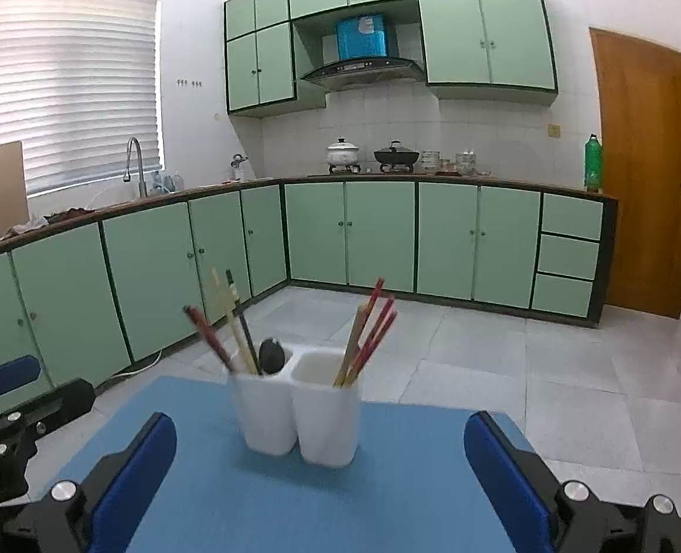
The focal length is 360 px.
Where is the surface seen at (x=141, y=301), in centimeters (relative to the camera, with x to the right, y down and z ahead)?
(-91.1, 9.8, 146.9)

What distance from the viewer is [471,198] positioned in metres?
1.90

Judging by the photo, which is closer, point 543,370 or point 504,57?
point 543,370

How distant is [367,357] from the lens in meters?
0.32

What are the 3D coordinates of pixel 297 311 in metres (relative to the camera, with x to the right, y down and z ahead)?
(-0.259, 0.208, 2.146)

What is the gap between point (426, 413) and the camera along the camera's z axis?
46.7cm

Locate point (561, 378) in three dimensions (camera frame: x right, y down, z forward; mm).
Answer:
(990, 418, 1332)

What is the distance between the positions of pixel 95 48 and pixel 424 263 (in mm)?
2438

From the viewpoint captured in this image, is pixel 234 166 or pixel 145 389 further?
pixel 234 166

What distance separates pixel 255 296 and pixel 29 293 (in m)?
1.44

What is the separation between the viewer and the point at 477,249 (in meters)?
1.97

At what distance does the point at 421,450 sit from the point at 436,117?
7.959 feet

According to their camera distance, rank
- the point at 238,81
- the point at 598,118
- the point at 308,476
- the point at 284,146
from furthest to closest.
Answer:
the point at 284,146, the point at 238,81, the point at 598,118, the point at 308,476

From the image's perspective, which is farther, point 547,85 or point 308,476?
point 547,85

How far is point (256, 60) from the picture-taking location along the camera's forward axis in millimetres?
2283

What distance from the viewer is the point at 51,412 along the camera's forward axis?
0.365 feet

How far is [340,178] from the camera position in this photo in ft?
7.27

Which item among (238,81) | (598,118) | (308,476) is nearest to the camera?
(308,476)

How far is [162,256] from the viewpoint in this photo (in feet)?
5.09

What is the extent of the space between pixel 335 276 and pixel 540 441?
1.71 metres

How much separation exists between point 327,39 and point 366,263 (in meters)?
1.85

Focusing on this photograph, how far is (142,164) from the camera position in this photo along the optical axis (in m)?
1.95

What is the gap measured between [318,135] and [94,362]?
2291 millimetres
